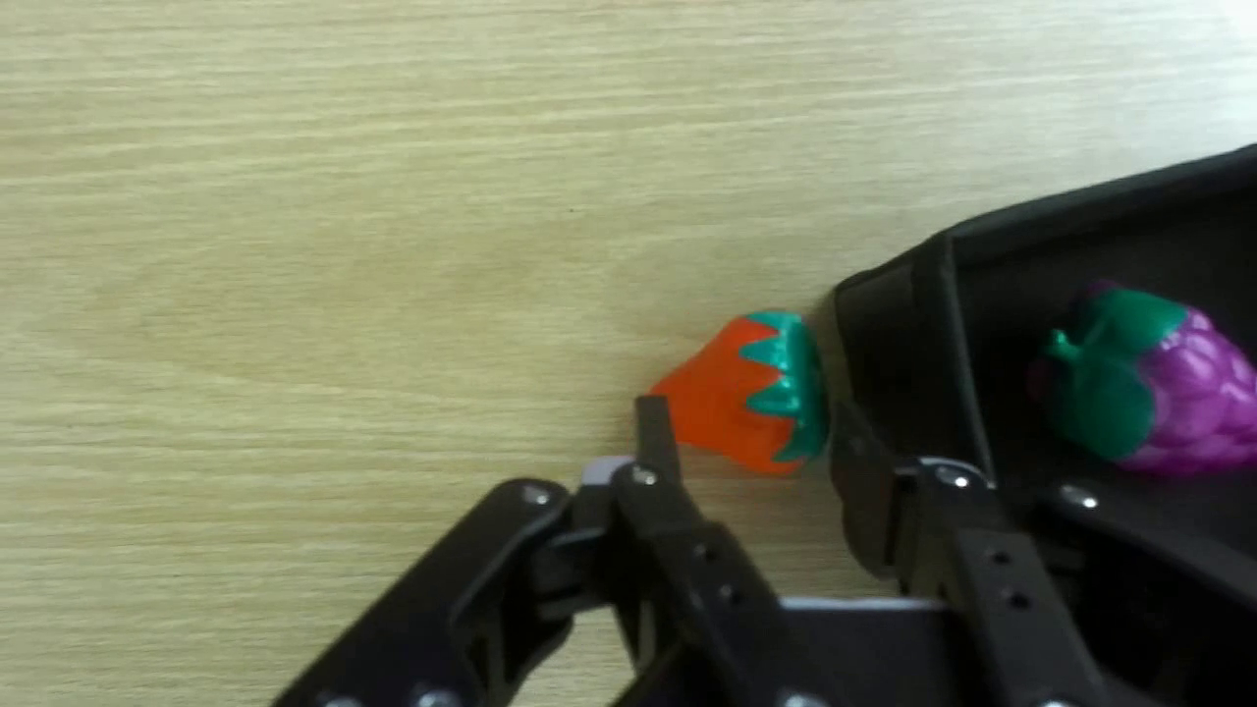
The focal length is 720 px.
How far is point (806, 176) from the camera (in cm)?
22.6
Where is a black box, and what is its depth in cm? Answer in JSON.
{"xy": [889, 324], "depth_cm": 18.1}
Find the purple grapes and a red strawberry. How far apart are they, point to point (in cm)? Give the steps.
Purple grapes: pixel (1203, 387), depth ≈ 17.3 cm
Red strawberry: pixel (722, 398), depth ≈ 18.6 cm
Gap in the image plane ≈ 11.3 cm
Depth gap = 18.6 − 17.3 = 1.3 cm
Distance = √(gap in the image plane² + depth gap²) = √(11.3² + 1.3²) = 11.4 cm
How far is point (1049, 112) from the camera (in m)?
0.230
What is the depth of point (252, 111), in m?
0.218
